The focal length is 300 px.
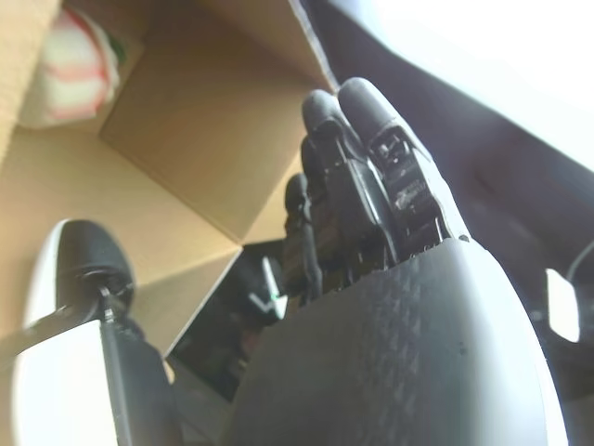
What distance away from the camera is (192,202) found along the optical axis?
0.841ft
